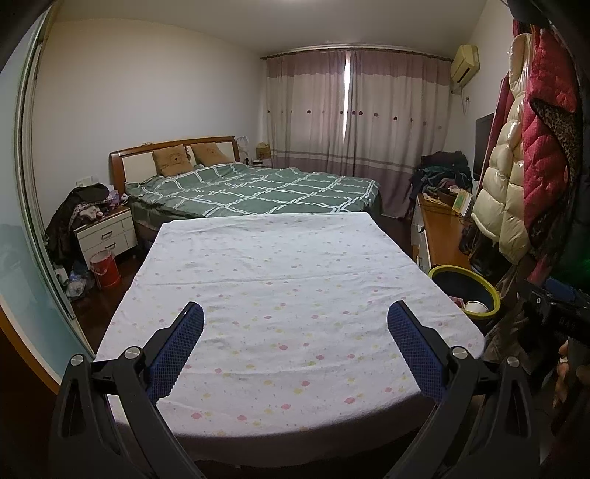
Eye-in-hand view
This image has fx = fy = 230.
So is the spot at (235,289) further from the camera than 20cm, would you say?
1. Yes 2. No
1. Yes
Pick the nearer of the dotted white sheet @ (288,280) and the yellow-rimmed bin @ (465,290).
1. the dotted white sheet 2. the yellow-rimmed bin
1. the dotted white sheet
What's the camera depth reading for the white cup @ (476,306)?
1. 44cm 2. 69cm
1. 44cm
